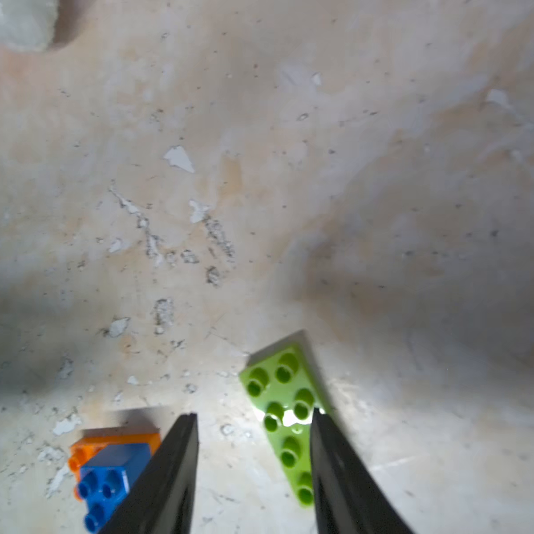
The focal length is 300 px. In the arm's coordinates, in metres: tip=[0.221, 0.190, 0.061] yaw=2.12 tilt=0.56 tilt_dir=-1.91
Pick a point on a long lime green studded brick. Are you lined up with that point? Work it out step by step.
Long lime green studded brick: at (282, 392)
Where the gripper would land: (280, 376)
Error right in the image ≈ 0.002 m
Error up in the image ≈ -0.007 m
Image right, in the arm's axes = (cos(yaw), sin(yaw)) = (cos(2.12), sin(2.12)) = (-0.522, 0.853)
Image up, in the arm's axes = (-sin(yaw), cos(yaw)) = (-0.853, -0.522)
Move = error right × image right + error up × image up = 0.002 × (-0.522, 0.853) + (-0.007) × (-0.853, -0.522) = (0.005, 0.005) m
New position = tip + move = (0.221, 0.190) + (0.005, 0.005) = (0.226, 0.195) m
Distance to move = √(0.005² + 0.005²) = 0.007 m
Lined up (within 0.02 m)? 0.007 < 0.02, so yes
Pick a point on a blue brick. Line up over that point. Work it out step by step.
Blue brick: at (111, 473)
Where the gripper would land: (280, 376)
Error right in the image ≈ -0.078 m
Error up in the image ≈ -0.049 m
Image right, in the arm's axes = (cos(yaw), sin(yaw)) = (cos(2.12), sin(2.12)) = (-0.522, 0.853)
Image up, in the arm's axes = (-sin(yaw), cos(yaw)) = (-0.853, -0.522)
Move = error right × image right + error up × image up = -0.078 × (-0.522, 0.853) + (-0.049) × (-0.853, -0.522) = (0.083, -0.041) m
New position = tip + move = (0.221, 0.190) + (0.083, -0.041) = (0.304, 0.149) m
Distance to move = √(0.083² + (-0.041)²) = 0.093 m
Already lined up (within 0.02 m)? 0.093 ≥ 0.02, so no
